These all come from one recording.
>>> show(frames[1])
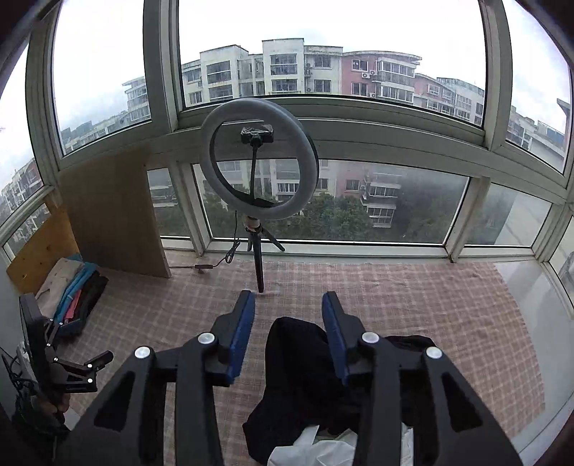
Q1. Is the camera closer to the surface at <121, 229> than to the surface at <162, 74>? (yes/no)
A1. no

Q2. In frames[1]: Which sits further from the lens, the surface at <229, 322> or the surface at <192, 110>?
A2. the surface at <192, 110>

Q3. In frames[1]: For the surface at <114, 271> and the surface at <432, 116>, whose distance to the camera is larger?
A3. the surface at <114, 271>

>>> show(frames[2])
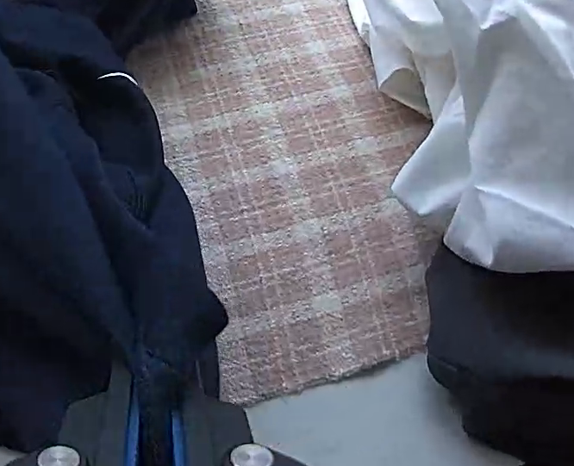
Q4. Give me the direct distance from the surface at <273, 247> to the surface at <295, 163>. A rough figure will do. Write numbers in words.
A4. five centimetres

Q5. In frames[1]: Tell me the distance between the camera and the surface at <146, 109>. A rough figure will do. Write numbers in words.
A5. forty-five centimetres

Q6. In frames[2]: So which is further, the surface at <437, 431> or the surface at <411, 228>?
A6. the surface at <411, 228>

